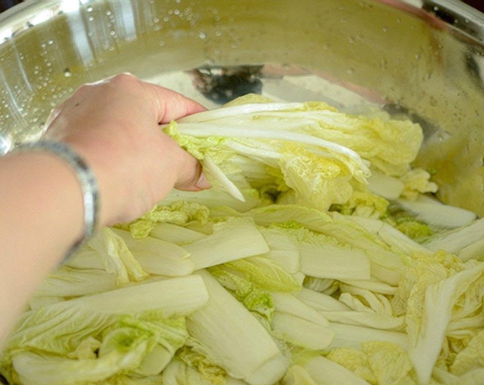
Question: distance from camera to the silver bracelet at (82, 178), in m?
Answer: Its depth is about 0.512 metres.

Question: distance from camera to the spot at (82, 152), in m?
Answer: Its depth is about 0.524 metres.

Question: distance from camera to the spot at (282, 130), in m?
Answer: Its depth is about 0.727 metres.

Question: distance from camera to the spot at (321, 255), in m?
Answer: Its depth is about 0.698 metres.

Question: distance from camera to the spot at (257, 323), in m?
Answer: Its depth is about 0.656 metres.

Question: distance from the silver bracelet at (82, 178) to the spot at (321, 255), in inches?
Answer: I get 9.8 inches.

